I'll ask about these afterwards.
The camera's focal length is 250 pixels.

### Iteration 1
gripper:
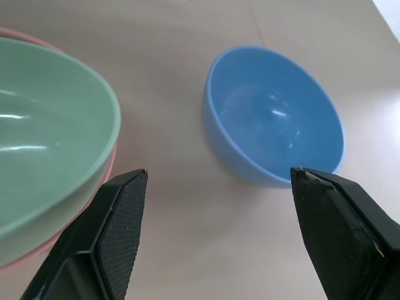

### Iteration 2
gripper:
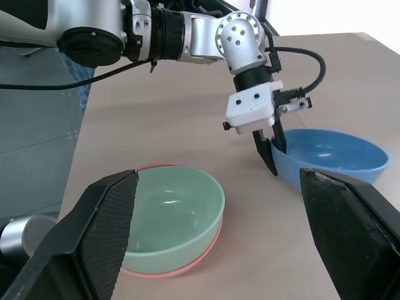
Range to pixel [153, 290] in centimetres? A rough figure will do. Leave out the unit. 25
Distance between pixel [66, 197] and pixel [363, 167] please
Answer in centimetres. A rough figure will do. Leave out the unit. 40
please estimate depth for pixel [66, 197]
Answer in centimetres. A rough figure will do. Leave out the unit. 33
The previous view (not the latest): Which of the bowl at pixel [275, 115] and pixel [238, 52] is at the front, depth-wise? pixel [238, 52]
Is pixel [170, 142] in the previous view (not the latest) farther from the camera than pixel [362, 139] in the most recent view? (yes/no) no
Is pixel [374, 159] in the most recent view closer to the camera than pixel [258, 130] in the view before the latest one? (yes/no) no
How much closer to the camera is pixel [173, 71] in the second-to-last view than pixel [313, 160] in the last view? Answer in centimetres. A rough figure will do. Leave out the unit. 11
